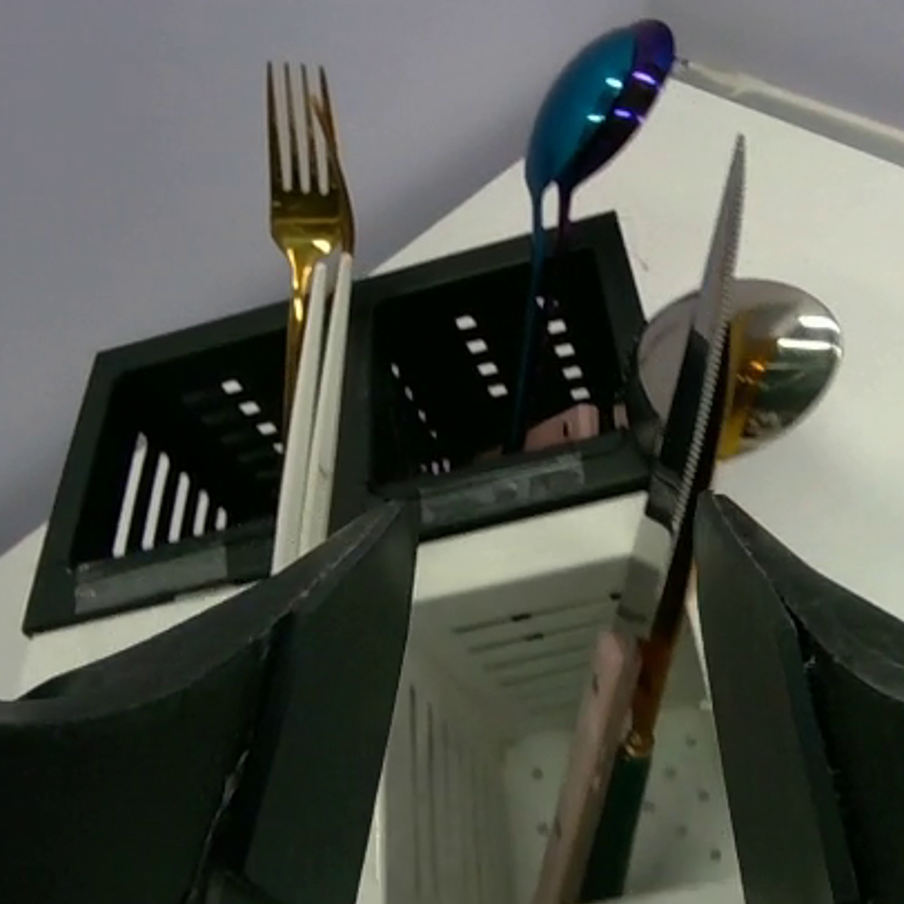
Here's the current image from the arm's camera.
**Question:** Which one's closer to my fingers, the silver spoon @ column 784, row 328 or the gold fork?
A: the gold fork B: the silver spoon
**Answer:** B

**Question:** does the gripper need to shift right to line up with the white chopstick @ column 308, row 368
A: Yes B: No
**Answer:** B

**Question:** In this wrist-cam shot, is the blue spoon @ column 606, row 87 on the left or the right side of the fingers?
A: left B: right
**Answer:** B

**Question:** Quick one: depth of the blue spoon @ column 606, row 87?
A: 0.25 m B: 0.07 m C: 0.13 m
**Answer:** A

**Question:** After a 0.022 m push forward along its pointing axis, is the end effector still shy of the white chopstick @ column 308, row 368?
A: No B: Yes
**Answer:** B

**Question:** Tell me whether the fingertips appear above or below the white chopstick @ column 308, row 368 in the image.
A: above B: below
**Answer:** B

